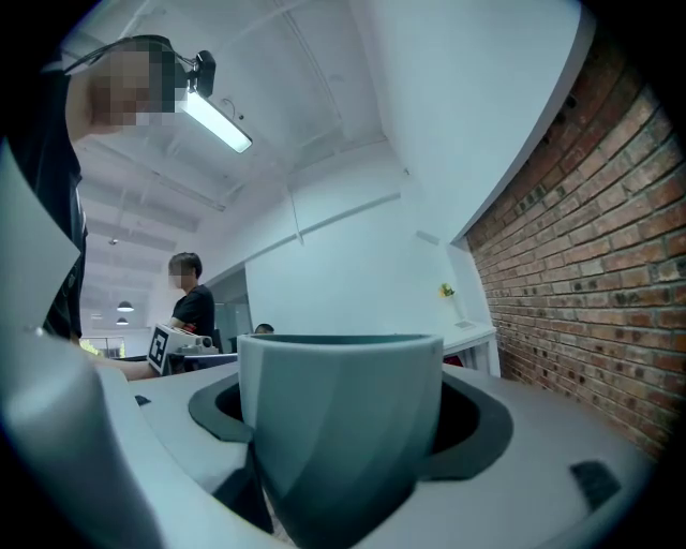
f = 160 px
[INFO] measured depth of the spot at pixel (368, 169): 5.6 ft
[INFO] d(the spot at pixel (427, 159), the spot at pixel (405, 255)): 2.8 ft
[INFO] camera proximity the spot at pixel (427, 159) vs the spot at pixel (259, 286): the spot at pixel (427, 159)
